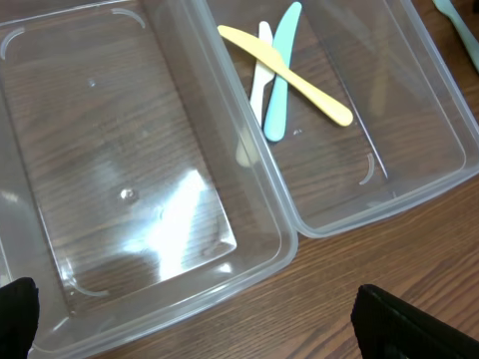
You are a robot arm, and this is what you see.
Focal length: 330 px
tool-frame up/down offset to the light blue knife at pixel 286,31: 6.3 cm up
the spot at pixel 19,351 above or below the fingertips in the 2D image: below
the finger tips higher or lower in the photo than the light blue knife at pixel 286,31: lower
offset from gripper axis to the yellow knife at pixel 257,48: 6.4 cm right, then 4.7 cm up
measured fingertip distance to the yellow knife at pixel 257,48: 31.7 cm
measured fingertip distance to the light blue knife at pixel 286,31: 35.1 cm
